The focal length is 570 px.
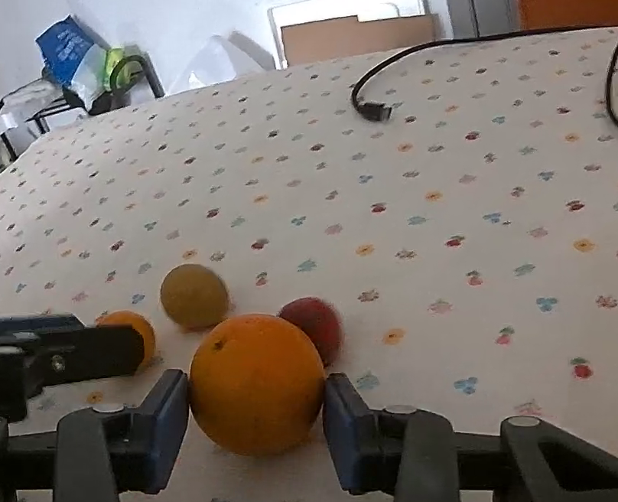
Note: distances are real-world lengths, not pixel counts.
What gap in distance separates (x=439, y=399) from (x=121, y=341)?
109 mm

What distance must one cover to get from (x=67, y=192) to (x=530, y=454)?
36.8 centimetres

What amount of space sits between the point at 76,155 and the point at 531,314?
1.245 ft

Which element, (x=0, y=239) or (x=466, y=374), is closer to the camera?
(x=466, y=374)

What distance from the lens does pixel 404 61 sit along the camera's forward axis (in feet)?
1.268

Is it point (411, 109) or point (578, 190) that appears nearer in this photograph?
point (578, 190)

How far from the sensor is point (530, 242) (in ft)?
0.677

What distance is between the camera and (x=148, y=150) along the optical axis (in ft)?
1.271

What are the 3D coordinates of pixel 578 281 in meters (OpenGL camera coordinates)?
(0.094, -0.011, -0.184)

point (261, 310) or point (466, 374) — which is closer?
point (466, 374)

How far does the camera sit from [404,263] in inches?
8.57

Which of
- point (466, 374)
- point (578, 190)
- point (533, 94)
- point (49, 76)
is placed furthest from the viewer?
point (49, 76)

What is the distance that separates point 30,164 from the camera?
0.454m

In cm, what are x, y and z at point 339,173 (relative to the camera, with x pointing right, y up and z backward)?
(1.6, 3.9, -28.7)

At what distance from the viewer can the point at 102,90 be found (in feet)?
5.511

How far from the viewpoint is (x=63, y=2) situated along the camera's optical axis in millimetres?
1692

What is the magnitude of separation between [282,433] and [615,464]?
75mm

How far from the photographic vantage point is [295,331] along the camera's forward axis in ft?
0.443

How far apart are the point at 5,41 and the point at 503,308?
219.8 cm

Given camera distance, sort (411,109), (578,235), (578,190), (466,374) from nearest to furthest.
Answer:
(466,374)
(578,235)
(578,190)
(411,109)

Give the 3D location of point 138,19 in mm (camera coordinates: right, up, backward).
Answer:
(-539, 750, -1683)

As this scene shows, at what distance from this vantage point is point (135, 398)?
0.200 meters

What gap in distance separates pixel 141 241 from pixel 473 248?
167mm
